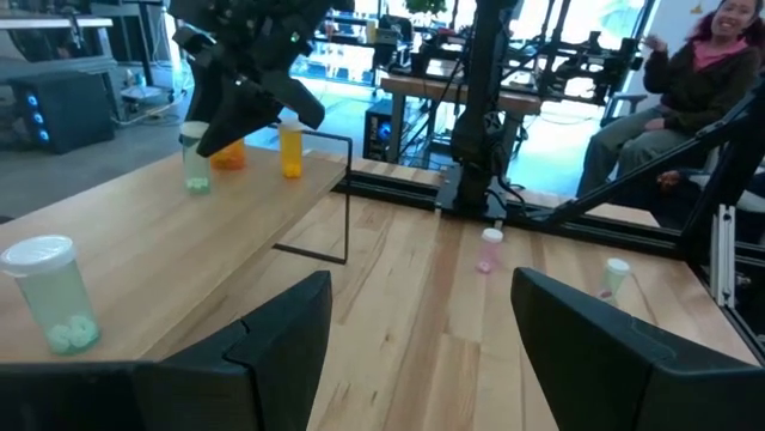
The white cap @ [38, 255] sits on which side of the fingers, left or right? Left
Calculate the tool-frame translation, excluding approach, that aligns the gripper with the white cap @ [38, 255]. 18.2 centimeters left and 2.6 centimeters down
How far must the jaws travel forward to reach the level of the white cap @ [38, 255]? 7.4 centimeters
